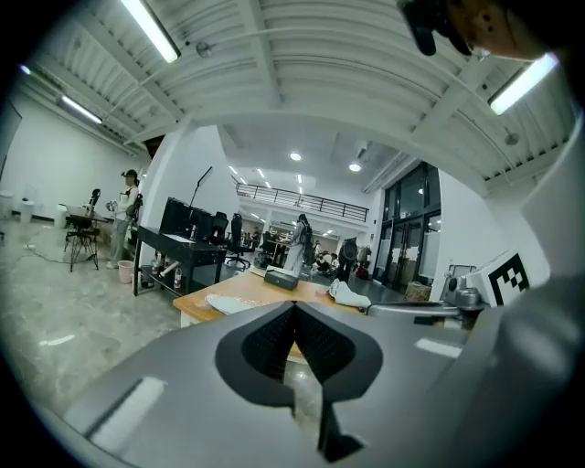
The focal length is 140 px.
Pixel (388, 228) is at a depth of 5.24 m.
The camera sees pixel (314, 178) at a depth of 6.82 m.
The photo places pixel (384, 131) at a depth of 1.26 m.
In camera coordinates, pixel (391, 297) has a depth of 3.16 m.
The distance between the lens and pixel (207, 262) is 1.14 m.
For pixel (324, 193) versus pixel (297, 232), the deeper object is pixel (324, 193).
